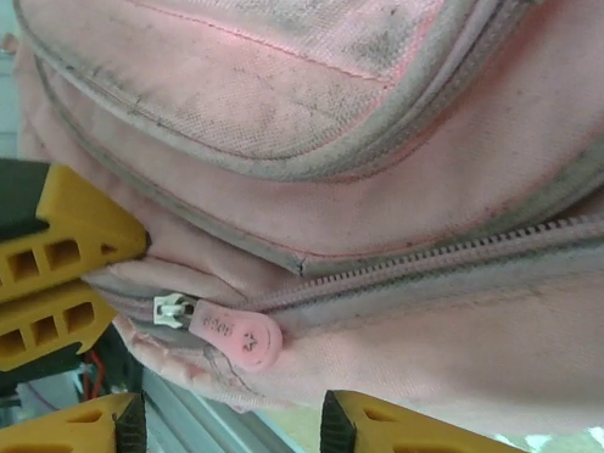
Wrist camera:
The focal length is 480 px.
Left of the end effector or right of it, where's the backpack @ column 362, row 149? I'd say right.
Where is the backpack vertically relative to where my hand is pointing, in the wrist camera image? Just 1.8 inches up.
